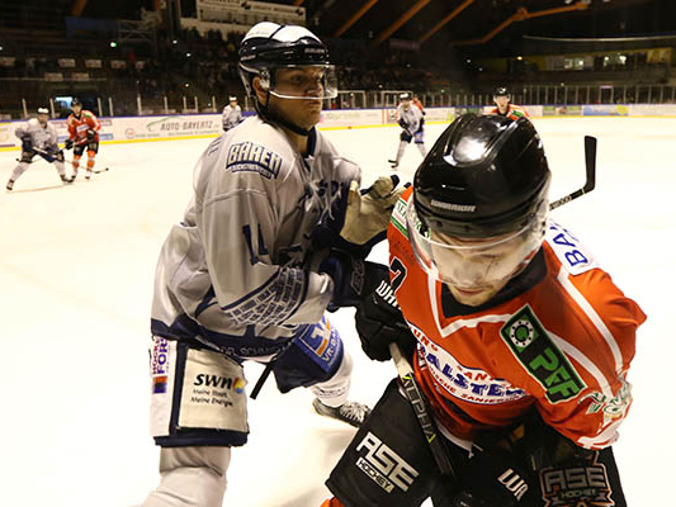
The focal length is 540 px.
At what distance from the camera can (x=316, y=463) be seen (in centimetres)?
203

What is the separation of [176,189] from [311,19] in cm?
2120

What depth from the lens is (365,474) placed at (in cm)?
126

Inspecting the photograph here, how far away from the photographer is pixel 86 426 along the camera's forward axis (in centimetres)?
225

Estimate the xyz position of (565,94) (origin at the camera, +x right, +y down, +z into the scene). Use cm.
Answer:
(967, -678, 2315)

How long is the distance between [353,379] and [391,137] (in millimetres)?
12803

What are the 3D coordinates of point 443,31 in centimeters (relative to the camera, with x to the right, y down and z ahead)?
(606, -1283, 3127)

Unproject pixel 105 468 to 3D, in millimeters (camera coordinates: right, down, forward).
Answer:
(-858, 795, 1999)

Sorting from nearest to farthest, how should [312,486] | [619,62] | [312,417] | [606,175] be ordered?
[312,486] → [312,417] → [606,175] → [619,62]

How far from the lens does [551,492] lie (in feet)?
3.62

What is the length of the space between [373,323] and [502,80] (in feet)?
102

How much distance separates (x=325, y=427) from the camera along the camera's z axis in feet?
7.37

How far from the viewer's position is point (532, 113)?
22.5m

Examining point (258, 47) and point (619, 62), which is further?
point (619, 62)

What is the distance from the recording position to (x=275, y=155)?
1.35 metres

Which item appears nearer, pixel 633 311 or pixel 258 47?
pixel 633 311

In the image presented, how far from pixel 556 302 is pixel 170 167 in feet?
31.2

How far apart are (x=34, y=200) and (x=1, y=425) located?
589cm

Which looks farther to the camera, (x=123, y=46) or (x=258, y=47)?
(x=123, y=46)

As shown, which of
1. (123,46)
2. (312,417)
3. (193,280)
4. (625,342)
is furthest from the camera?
(123,46)

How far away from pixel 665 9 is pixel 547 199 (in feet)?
115

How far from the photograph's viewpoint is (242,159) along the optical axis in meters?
1.31

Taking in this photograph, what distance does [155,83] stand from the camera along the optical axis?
1863 centimetres
